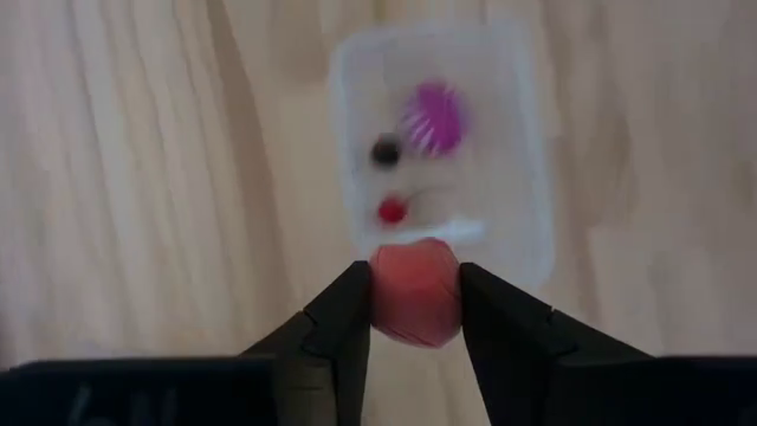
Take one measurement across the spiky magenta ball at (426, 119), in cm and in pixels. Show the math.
Real size ≈ 4.4 cm
Endpoints: (403, 119), (464, 119)
Size in pixels = 464 - 403 = 61 px
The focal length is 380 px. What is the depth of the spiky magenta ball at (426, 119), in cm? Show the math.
Depth = focal length * real size / size in pixels = 380 * 4.4 / 61 = 27.4 cm
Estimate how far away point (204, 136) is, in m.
0.324
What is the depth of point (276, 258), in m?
0.320
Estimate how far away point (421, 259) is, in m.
0.103
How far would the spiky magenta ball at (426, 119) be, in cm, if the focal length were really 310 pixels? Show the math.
Depth = focal length * real size / size in pixels = 310 * 4.4 / 61 = 22.4 cm
